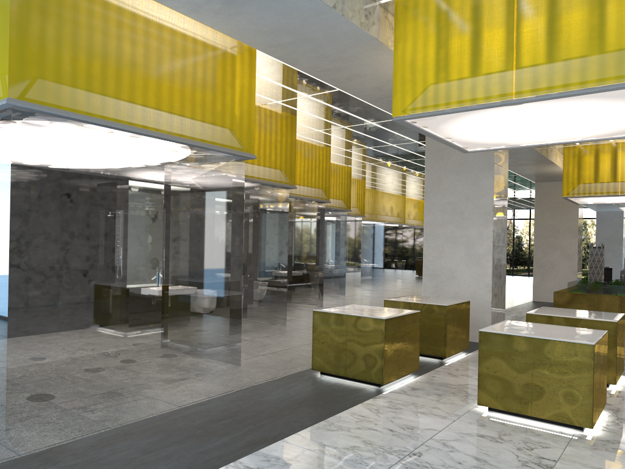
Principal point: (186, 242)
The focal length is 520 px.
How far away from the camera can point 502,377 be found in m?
7.10

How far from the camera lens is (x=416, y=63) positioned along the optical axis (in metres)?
7.36

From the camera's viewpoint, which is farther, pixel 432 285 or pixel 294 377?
pixel 432 285

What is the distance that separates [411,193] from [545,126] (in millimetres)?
28618

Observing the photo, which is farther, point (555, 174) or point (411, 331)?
point (555, 174)

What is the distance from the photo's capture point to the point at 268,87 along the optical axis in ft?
39.5

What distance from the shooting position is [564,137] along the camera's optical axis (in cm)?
851

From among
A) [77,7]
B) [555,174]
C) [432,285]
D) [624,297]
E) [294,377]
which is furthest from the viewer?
[555,174]

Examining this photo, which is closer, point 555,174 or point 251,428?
point 251,428

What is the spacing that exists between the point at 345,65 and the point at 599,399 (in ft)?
20.0

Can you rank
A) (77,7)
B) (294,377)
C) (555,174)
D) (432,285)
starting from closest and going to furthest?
(77,7) < (294,377) < (432,285) < (555,174)

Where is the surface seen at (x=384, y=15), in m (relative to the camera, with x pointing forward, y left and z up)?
(7.93, -3.04, 3.45)

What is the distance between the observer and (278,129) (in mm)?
14031

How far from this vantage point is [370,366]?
8.39 metres

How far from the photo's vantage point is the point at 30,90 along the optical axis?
20.9 feet

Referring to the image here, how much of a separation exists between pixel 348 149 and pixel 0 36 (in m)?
15.8

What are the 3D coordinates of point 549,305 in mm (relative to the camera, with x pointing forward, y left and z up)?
(21765, -15161, -2640)

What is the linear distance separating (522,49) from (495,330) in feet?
12.2

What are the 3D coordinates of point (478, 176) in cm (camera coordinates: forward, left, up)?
(1281, -719, 163)

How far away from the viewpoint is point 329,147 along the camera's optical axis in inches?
757

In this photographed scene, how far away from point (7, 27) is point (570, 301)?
20130mm

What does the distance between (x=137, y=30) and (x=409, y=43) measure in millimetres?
3918

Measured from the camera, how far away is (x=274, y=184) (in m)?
13.9
